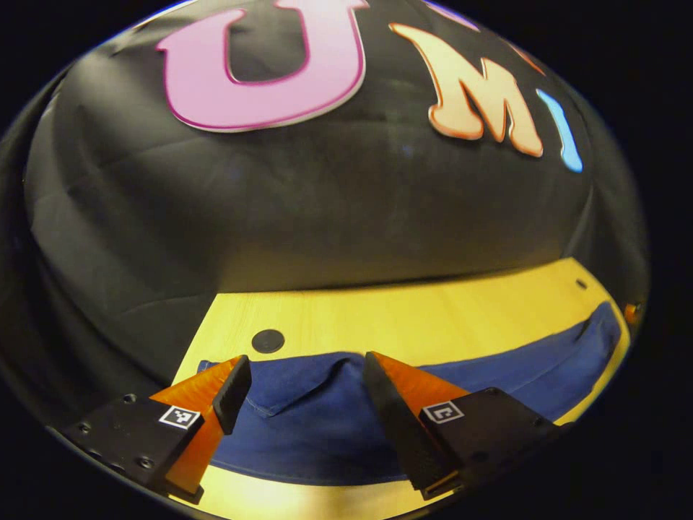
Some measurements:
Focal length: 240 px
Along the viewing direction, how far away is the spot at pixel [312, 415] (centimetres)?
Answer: 23.3 centimetres
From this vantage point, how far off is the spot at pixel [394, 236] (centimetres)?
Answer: 35.0 centimetres
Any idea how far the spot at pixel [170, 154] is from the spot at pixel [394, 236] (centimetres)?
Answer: 35.6 centimetres
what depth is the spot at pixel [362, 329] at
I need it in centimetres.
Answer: 40.3 centimetres
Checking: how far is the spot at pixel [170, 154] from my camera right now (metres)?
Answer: 0.213 metres
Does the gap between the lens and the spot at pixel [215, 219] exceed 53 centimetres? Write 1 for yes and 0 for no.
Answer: 0
